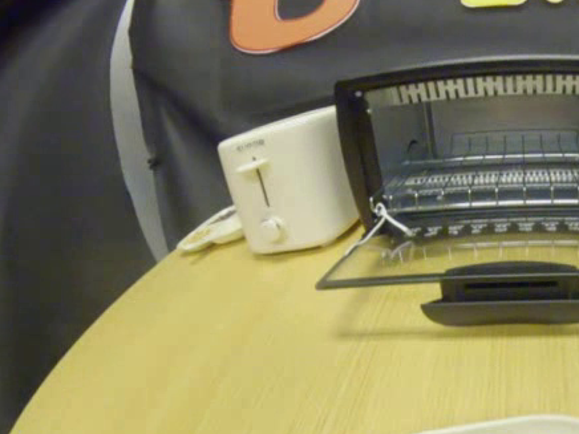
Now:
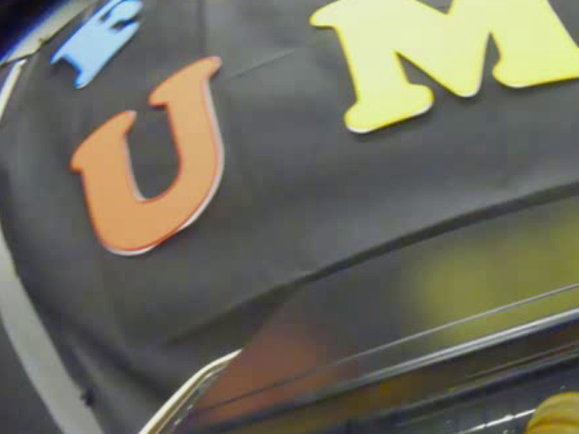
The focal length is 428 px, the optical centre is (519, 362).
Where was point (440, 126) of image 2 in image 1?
[527, 16]
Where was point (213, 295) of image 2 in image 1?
[313, 91]
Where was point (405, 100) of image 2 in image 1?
out of view
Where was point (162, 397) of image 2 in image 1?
hidden
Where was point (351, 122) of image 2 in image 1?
out of view
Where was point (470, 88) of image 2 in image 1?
out of view
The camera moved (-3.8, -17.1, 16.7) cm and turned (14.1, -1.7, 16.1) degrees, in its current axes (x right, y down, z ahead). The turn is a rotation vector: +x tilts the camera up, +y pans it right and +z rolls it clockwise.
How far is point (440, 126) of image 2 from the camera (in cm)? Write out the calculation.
In image 1: (527, 16)
Lens distortion: too large to triangulate
Estimated depth ≈ 43.6 cm
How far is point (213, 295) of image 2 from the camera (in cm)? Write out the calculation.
In image 1: (313, 91)
Lens distortion: too large to triangulate
Estimated depth ≈ 45.3 cm
